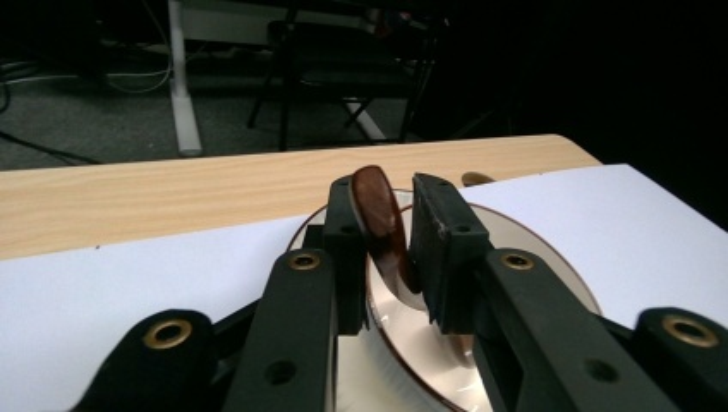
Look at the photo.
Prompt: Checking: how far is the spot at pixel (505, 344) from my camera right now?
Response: About 7.2 cm

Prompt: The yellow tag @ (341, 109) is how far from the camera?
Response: Can't see any yellow tag

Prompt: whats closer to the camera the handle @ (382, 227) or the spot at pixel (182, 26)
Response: The handle @ (382, 227)

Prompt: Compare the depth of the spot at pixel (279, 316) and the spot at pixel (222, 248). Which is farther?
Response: The spot at pixel (222, 248)

